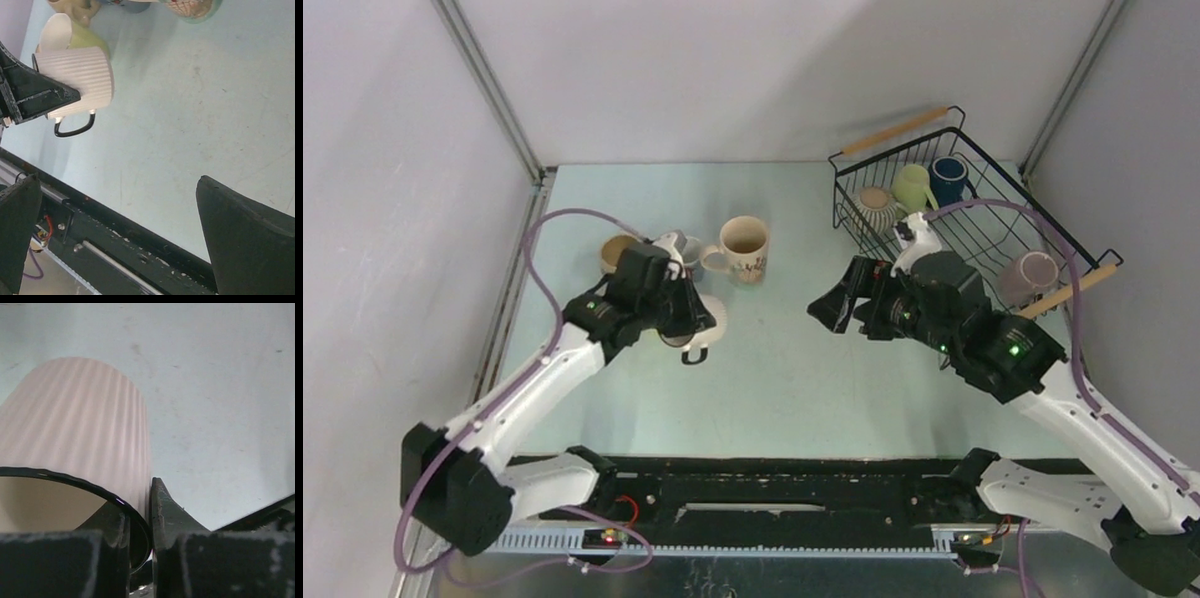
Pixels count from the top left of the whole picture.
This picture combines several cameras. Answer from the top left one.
What's the forward offset of the held cup at pixel (81, 75) from the fingertips along the tool axis? Use a full sentence.
The remaining forward travel before the fingers are even with the held cup at pixel (81, 75) is 0.208 m.

How far is the held cup at pixel (81, 75) displaced sideways from the gripper fingers? Use a full sentence.
The off-center distance of the held cup at pixel (81, 75) from the gripper centerline is 0.047 m to the left.

